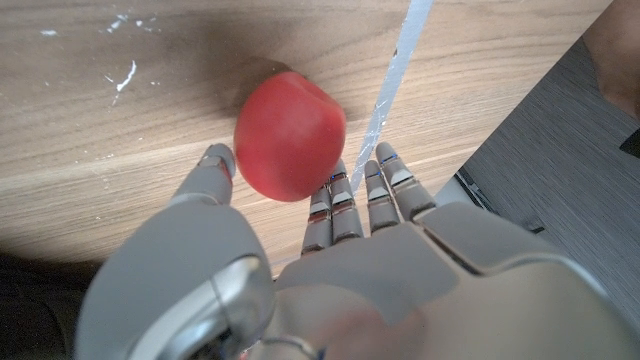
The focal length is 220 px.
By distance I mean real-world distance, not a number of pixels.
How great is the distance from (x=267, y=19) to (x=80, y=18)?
0.089 m

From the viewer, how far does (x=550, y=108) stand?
1130mm

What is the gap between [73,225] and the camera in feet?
0.680

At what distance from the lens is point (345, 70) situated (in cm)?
17.3

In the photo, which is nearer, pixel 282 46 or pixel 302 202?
pixel 282 46

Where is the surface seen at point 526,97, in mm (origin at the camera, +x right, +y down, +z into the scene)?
(1148, -441, 1208)

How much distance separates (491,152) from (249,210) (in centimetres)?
172.9

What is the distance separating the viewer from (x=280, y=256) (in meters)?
0.453

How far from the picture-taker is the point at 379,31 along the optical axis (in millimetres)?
158

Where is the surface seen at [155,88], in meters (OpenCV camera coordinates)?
(-0.101, -0.057, 0.141)

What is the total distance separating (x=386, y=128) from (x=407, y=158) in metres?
0.085

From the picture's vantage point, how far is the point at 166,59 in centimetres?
13.1

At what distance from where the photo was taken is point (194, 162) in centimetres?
19.5

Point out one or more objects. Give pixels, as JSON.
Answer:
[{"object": "ball", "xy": [290, 135]}]

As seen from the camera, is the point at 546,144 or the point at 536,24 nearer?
the point at 536,24

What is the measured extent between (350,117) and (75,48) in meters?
0.186

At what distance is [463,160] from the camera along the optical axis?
37.5cm
